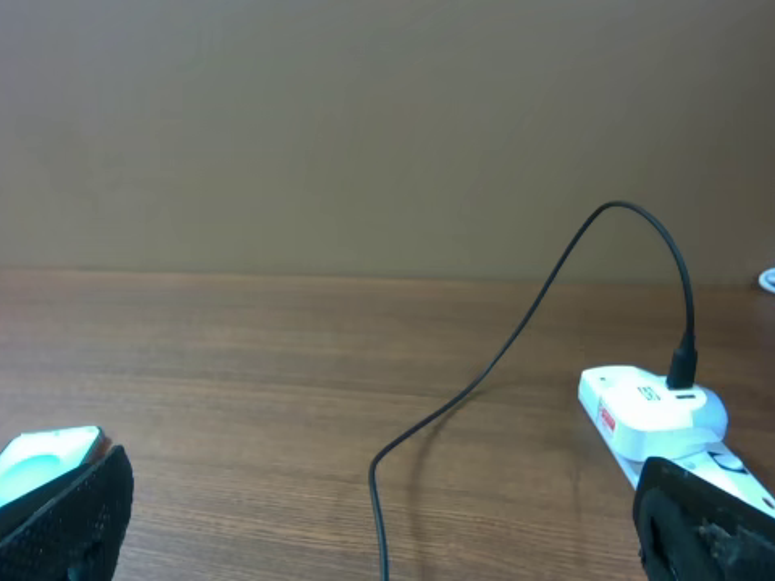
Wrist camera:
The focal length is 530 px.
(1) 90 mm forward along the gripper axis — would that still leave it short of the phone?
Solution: Yes
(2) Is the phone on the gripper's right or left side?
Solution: Left
